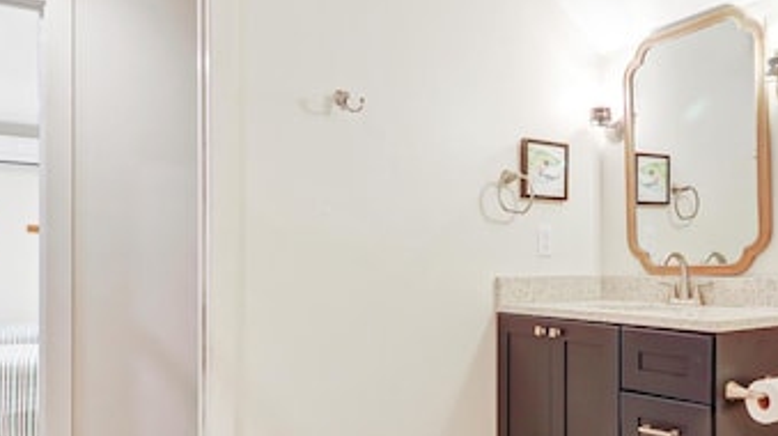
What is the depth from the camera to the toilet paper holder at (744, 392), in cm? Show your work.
Opposite edges: (724, 392), (768, 391)
Real size across the view ≈ 11.8 cm
Size in the image = √((768 − 724)² + (392 − 391)²) = 44 px
Focal length ≈ 690 px
Distance from the camera = focal length × real size / size in the image = 690 × 11.8 / 44 = 185.0 cm
